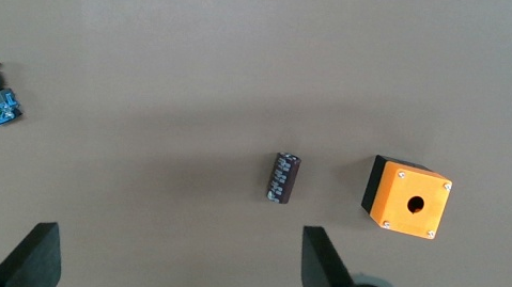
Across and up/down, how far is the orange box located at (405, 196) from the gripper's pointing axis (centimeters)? It's 25.0 centimeters right and 11.5 centimeters down in the gripper's frame.
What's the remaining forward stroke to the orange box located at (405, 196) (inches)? Around 12.8 inches forward.
